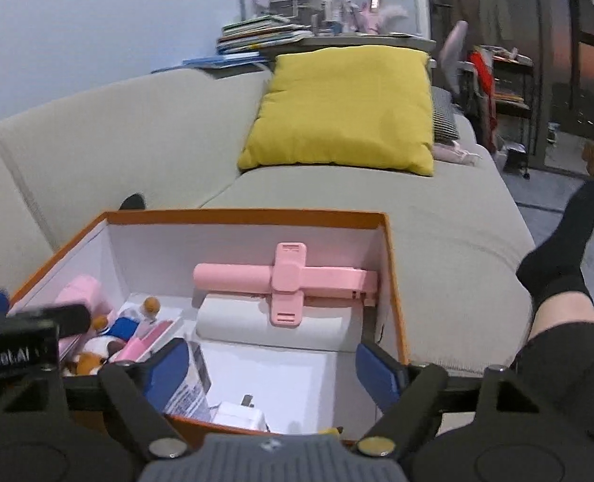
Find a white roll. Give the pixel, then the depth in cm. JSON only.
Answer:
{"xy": [240, 322], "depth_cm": 31.1}

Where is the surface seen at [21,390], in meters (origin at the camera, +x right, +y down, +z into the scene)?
(-0.066, 0.035, 0.061)

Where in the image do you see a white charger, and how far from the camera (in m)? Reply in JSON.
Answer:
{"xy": [239, 415], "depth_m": 0.192}

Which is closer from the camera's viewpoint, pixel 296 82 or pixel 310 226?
pixel 310 226

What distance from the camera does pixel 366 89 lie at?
2.503 ft

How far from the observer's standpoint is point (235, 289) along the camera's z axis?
1.070 ft

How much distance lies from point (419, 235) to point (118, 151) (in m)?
0.480

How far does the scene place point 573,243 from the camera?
377 millimetres

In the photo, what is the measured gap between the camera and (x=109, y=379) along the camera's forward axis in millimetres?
75

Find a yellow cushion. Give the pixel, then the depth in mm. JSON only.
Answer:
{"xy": [341, 107], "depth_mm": 758}

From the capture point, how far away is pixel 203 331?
32.0 centimetres

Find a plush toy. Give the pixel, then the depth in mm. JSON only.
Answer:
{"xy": [95, 354], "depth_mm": 230}

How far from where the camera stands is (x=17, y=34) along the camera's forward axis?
0.440 m

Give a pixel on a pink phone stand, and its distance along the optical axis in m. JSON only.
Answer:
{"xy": [284, 283], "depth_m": 0.300}

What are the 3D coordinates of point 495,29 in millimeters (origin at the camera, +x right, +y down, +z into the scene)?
(1585, -1697, 2132)

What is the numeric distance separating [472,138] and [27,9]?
112.5 cm

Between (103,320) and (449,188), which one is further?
(449,188)

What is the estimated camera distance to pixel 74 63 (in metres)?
0.595

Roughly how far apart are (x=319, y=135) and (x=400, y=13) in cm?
164.4

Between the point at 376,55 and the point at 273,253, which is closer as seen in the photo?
the point at 273,253

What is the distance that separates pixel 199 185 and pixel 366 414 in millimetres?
548

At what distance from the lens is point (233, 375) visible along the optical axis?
289mm
